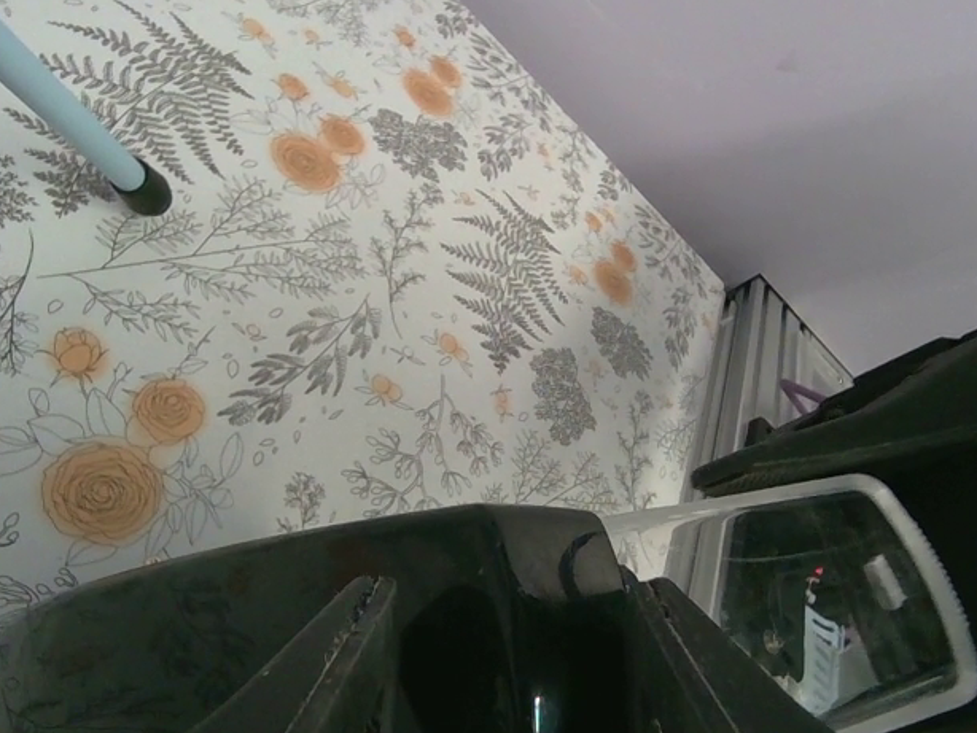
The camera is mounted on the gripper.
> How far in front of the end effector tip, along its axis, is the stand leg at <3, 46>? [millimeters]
About 144 mm
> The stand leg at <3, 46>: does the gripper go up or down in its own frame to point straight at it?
Up
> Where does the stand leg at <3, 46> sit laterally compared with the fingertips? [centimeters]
Left 14.8 cm
